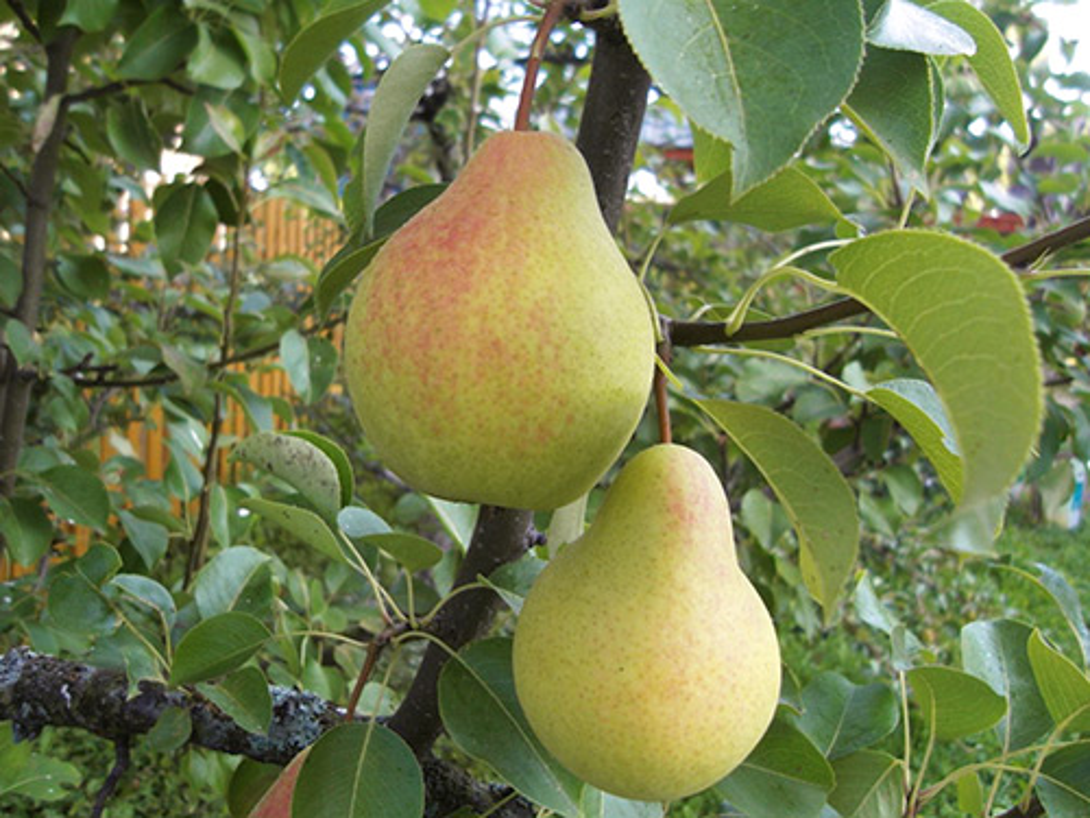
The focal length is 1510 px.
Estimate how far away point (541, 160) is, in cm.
40.4
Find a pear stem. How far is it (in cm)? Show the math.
Pixel: (663, 393)
Edge pixels: (663, 339), (663, 441)
Apparent span = 441 - 339 = 102 px
Real span ~ 3.0 cm
Depth = focal length * real span / apparent span = 1510 * 3.0 / 102 = 44.4 cm
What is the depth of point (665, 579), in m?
0.404
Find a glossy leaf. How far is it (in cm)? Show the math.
Pixel: (958, 343)
Edge pixels: (899, 232), (1021, 465)
Apparent span = sqrt((1021 - 899)**2 + (465 - 232)**2) = 263 px
Real span ~ 5.8 cm
Depth = focal length * real span / apparent span = 1510 * 5.8 / 263 = 33.3 cm
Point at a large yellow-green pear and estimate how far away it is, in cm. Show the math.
Pixel: (502, 334)
Edge pixels: (480, 500), (528, 134)
Apparent span = sqrt((528 - 480)**2 + (500 - 134)**2) = 369 px
Real span ~ 9.0 cm
Depth = focal length * real span / apparent span = 1510 * 9.0 / 369 = 36.8 cm
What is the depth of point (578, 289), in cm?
37.0
